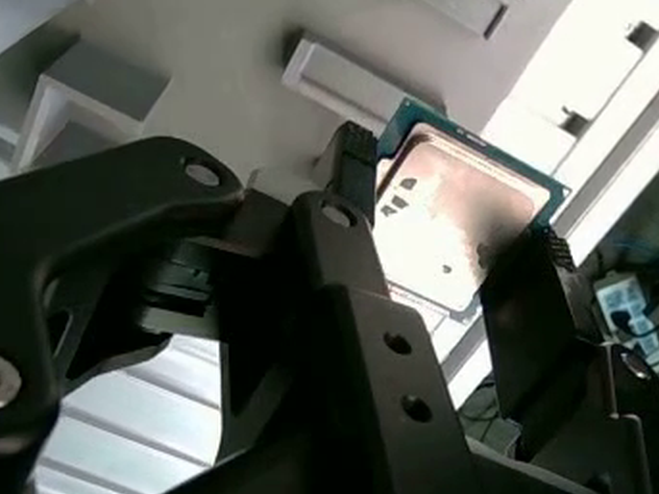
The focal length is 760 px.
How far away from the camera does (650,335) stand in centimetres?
130.8

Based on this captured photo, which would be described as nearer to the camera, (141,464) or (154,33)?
(154,33)

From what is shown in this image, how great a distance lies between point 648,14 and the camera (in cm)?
26.7

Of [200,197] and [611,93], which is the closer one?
[200,197]

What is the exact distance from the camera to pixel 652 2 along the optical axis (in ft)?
0.870

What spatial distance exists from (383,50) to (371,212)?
6.32 inches

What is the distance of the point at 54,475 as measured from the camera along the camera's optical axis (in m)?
0.400

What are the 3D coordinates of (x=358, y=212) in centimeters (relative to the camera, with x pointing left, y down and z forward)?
(-0.5, -0.5, 11.9)

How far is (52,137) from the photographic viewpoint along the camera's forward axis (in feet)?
0.896

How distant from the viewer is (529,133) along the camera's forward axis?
0.959ft

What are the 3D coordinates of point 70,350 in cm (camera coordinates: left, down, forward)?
(3.2, 1.3, 9.7)

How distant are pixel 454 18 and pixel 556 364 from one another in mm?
166

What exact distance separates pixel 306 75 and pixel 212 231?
0.551 ft

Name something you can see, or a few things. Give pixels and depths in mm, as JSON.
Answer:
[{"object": "cpu", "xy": [465, 204], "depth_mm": 146}]

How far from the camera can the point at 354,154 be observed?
137 millimetres

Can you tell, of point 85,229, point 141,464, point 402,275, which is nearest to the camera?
point 85,229

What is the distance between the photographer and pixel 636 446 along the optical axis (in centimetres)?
9.5

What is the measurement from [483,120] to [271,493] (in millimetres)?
231
